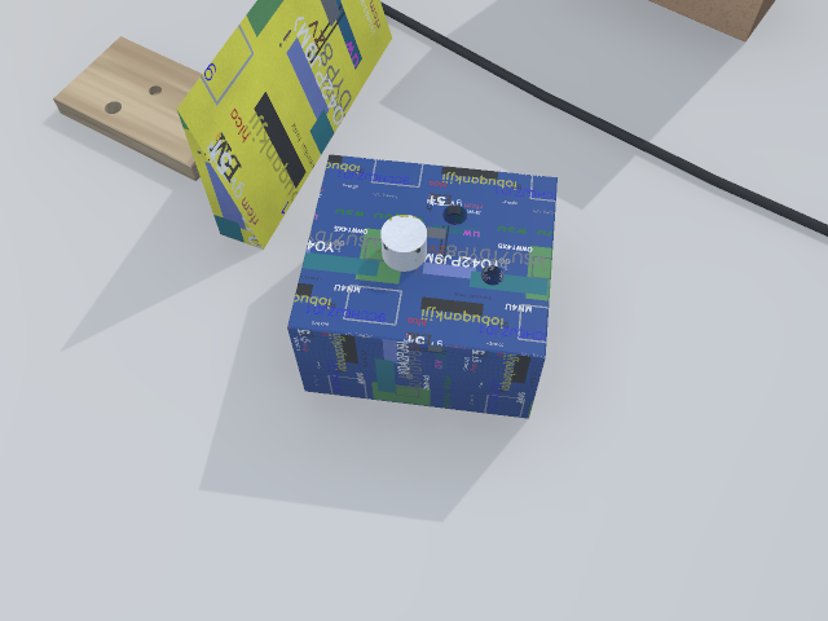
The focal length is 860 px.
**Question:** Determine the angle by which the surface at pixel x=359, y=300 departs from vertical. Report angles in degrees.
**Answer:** around 90 degrees

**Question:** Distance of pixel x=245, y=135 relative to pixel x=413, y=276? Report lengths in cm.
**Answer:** around 9.1 centimeters

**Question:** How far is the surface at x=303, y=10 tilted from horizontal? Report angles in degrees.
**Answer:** around 75 degrees

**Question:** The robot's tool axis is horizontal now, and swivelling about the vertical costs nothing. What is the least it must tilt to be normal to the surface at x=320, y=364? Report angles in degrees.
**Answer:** around 0 degrees

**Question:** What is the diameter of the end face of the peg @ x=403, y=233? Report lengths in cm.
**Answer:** around 1.5 centimeters

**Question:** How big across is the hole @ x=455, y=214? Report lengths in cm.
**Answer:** around 0.8 centimeters

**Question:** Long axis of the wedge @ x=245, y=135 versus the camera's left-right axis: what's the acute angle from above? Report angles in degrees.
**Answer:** around 67 degrees

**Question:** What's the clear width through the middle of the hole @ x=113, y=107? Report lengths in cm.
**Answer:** around 0.7 centimeters

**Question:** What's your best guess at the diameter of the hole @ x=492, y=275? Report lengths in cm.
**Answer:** around 0.8 centimeters

